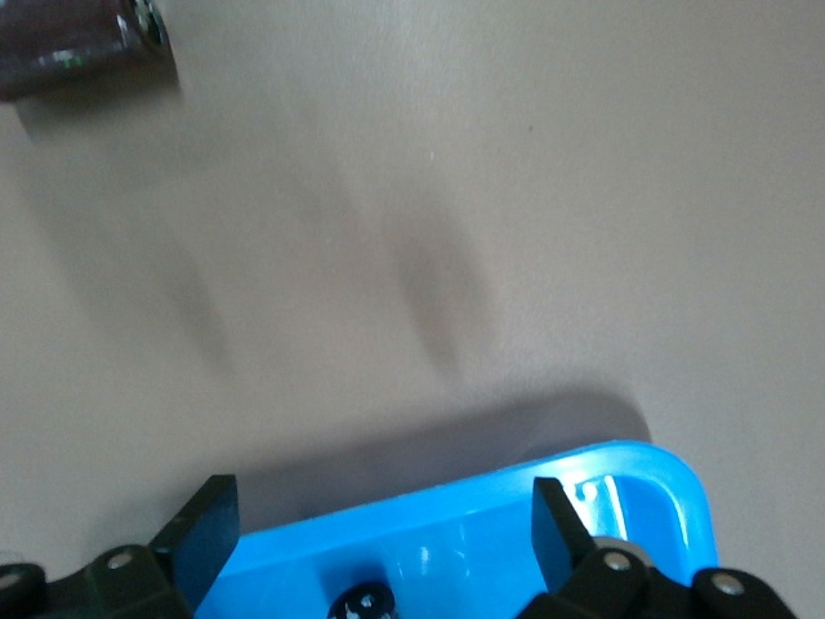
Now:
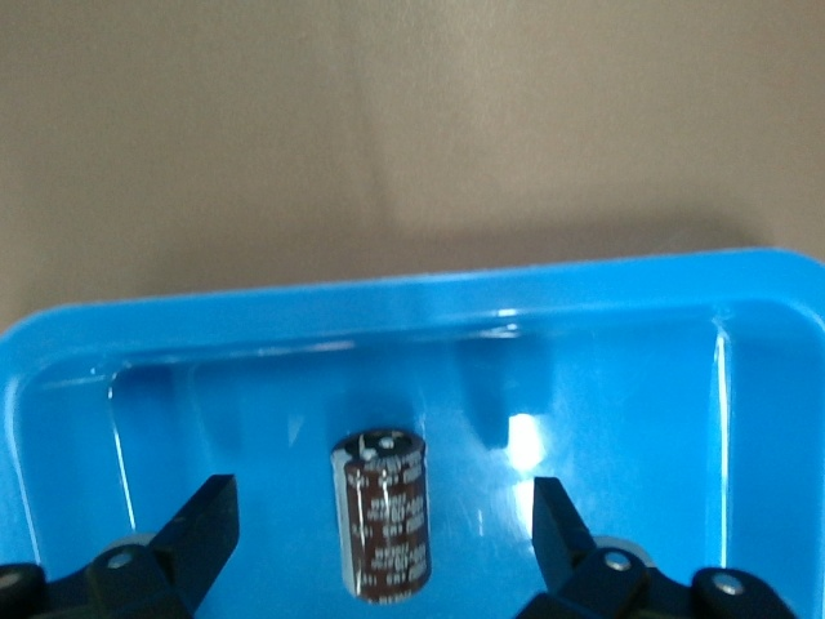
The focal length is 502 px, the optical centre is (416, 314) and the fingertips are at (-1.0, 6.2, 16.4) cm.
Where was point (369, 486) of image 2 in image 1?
out of view
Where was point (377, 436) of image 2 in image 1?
[359, 598]
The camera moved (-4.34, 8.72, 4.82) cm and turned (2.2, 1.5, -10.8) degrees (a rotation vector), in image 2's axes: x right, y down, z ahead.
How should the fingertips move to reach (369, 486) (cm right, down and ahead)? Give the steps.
Match in image 1: out of view, so can't triangulate
Estimated depth ≈ 14.8 cm
Right of the camera = (x − centre x) × depth ÷ focal length = (369 − 416) × 14.8 ÷ 502 = -1.4 cm
Down from the camera = (y − centre y) × depth ÷ focal length = (486 − 314) × 14.8 ÷ 502 = 5.1 cm
Offset = (right, down, depth) − fingertips = (-1.4, 5.1, 14.8) − (-1.0, 6.2, 16.4) = (-0.4, -1.1, -1.6) cm
Is that point where the fingertips would close? maybe
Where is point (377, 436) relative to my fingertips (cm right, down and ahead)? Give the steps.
Match in image 1: (359, 598)
Lens distortion: small
Corrected for the turn = (359, 598) rotated by (-2.2, -1.5, 10.8) degrees = (289, 608)
Shift in y = 608 − 436 = 172 px
Pixels from centre = 608 − 314 = 294 px
Depth = (focal length × move down − pixels from centre × move ahead) ÷ shift = (502 × 8.72 − 294 × 4.82) ÷ 172 = (4377.44 − 1417.08) ÷ 172 = 2960.36 ÷ 172 = 17.2 cm
Right of the camera = (x − centre x) × depth ÷ focal length = (377 − 416) × 17.2 ÷ 502 = -1.3 cm
Down from the camera = (y − centre y) × depth ÷ focal length = (436 − 314) × 17.2 ÷ 502 = 4.2 cm
Offset = (right, down, depth) − fingertips = (-1.3, 4.2, 17.2) − (-1.0, 6.2, 16.4) = (-0.3, -2.0, 0.8) cm
Is that point where the fingertips would close? no
